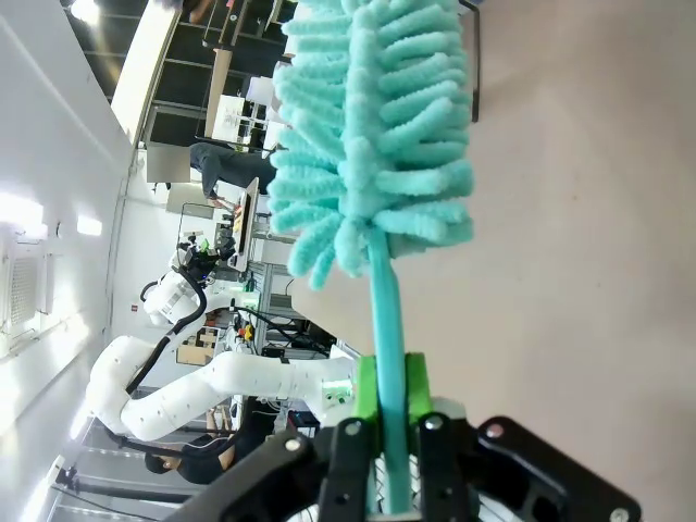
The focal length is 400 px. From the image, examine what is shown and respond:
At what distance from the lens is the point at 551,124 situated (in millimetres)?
357

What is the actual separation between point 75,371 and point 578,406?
4.98 m

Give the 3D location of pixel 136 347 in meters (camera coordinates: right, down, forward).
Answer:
(-0.563, 0.209, 0.983)

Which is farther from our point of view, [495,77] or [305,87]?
[495,77]

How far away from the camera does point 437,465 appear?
0.09 m

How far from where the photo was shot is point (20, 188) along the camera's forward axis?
2110mm

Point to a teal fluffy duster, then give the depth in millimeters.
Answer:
(375, 143), 133 millimeters

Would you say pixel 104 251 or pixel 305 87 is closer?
pixel 305 87

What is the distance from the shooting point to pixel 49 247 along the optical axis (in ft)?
9.33

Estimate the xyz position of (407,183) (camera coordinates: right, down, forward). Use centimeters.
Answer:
(2.3, -3.0, 13.0)

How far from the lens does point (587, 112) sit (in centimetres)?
31.1

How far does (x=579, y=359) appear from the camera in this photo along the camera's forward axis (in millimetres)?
304

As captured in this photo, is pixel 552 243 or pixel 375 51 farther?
pixel 552 243

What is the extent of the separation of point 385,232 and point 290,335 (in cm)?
264.5

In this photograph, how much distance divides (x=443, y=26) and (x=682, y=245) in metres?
0.25

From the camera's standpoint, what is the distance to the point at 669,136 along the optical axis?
0.23m

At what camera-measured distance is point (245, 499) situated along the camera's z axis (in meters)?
0.09

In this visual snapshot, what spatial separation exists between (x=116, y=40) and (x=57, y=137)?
3.09m
